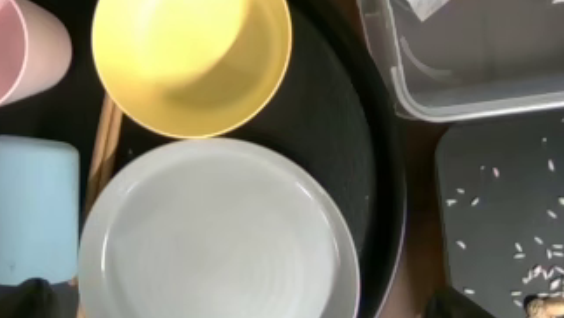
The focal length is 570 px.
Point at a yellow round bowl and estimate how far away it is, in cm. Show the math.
Pixel: (191, 25)
Edge pixels: (93, 36), (290, 36)
Apparent span = 290 - 93 = 197 px
True span ≈ 12.6 cm
Depth = focal length × true span / apparent span = 570 × 12.6 / 197 = 36.5 cm
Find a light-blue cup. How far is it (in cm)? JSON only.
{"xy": [20, 238], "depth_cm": 35.6}
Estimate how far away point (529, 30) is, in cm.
34.9
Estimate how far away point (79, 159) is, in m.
0.392
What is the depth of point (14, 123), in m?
0.404
